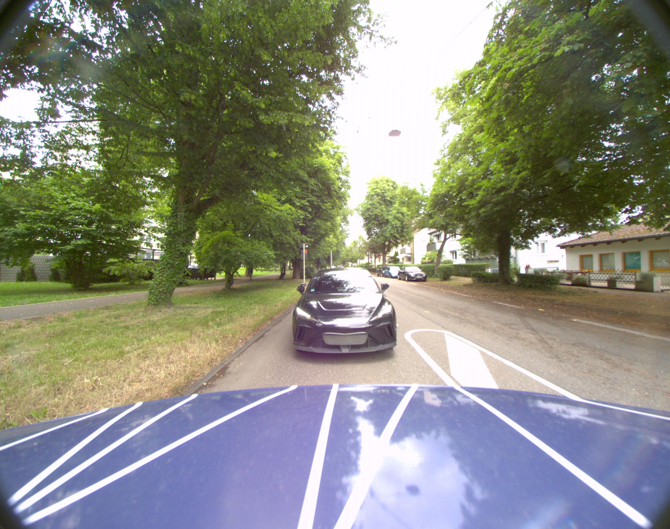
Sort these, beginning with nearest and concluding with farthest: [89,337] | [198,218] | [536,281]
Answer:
1. [89,337]
2. [198,218]
3. [536,281]

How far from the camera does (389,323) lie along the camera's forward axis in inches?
147

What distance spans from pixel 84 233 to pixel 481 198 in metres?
18.5

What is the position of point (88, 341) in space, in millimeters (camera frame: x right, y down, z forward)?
(-4642, 1381, 4405)

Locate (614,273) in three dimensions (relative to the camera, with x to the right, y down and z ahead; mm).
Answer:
(17063, 416, 14458)

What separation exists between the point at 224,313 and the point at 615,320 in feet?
37.1

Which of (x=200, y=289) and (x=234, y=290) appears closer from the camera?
(x=234, y=290)

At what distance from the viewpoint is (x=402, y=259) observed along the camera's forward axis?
54170mm

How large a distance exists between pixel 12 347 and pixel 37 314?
4.34 metres

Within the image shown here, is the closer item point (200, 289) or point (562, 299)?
point (562, 299)

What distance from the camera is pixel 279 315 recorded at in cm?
746

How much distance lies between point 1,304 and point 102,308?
4.39 metres

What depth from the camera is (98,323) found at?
19.6ft

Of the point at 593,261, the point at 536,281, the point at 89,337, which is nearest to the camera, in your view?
the point at 89,337

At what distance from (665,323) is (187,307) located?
1422 centimetres

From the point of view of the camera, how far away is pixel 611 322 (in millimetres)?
6404

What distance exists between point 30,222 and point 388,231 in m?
34.2

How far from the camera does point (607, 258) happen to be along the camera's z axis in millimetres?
14941

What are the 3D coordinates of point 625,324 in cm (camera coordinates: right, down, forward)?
(768, 151, 624)

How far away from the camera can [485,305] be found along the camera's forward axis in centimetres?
918

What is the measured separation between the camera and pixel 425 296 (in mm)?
12206

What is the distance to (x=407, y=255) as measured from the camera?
48524 mm

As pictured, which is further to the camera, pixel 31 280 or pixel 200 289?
pixel 31 280
